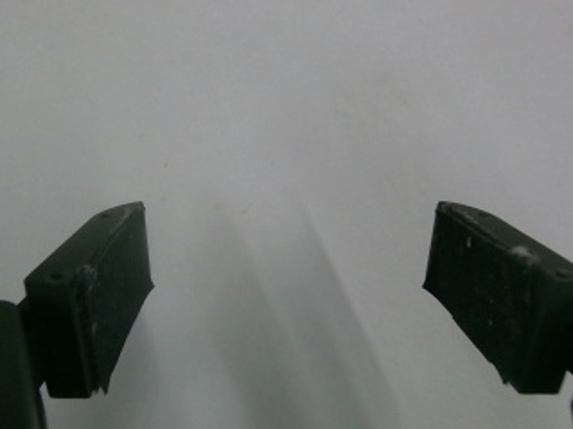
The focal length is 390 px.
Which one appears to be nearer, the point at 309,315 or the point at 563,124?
the point at 309,315

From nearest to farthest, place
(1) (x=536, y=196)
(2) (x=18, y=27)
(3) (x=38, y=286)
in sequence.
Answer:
(3) (x=38, y=286), (2) (x=18, y=27), (1) (x=536, y=196)

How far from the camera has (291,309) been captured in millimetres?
131

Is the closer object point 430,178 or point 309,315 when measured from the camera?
point 309,315

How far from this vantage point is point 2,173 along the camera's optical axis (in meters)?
0.127

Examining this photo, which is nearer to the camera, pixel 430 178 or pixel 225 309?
pixel 225 309

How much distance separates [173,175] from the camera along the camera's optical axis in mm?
139

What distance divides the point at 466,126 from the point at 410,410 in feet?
0.386

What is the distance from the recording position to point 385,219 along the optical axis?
0.492ft

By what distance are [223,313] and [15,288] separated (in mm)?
65

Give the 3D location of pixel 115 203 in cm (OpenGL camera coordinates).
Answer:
(-5.9, 0.4, -13.2)

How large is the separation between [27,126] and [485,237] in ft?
0.487

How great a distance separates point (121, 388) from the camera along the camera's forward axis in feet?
0.371

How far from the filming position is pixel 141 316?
12.1 cm

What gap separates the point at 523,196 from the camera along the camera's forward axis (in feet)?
0.547

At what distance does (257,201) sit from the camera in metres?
0.142

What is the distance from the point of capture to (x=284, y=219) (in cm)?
14.2

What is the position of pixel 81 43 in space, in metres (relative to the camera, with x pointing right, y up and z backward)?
(-0.082, 0.068, -0.151)

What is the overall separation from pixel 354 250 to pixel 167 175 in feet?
0.239

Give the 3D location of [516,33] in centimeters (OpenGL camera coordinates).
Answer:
(11.5, 9.1, -20.0)

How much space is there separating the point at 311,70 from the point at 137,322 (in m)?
0.121

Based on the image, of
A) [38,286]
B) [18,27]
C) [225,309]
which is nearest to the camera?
[38,286]

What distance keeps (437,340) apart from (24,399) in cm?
12.6
